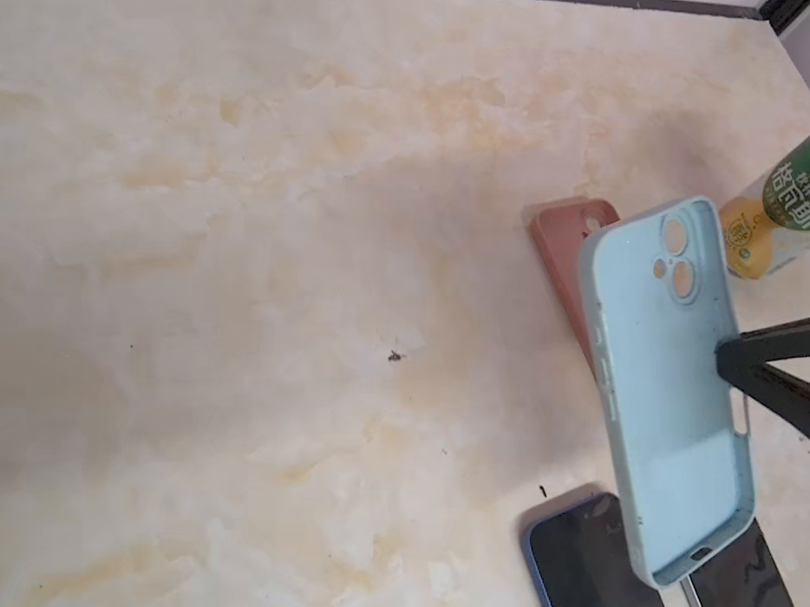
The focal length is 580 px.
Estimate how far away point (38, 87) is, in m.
0.330
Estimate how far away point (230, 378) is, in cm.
30.7
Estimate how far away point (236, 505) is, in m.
0.285
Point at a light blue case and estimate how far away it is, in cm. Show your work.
Location: (677, 446)
Edge pixels: (643, 214), (701, 564)
Size in pixels = sqrt((701 - 643)^2 + (564 - 214)^2) = 355 px
Real size ≈ 14.9 cm
Distance from the camera = focal length * real size / size in pixels = 580 * 14.9 / 355 = 24.3 cm
